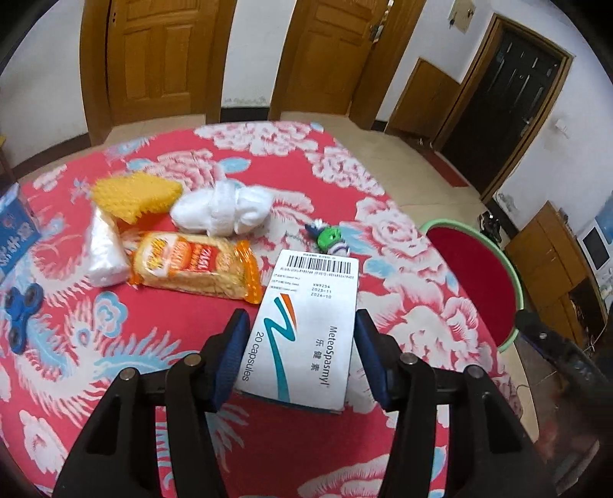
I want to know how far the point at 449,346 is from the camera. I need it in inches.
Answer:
Approximately 6.9 in.
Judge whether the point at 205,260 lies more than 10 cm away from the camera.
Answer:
yes
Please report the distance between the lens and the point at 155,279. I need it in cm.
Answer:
Around 14.1 cm.
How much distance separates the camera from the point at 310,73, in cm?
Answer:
151.6 cm or so.
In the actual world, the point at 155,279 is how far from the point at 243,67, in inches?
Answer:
About 62.3 in apart.
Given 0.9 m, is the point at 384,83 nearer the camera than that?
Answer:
no
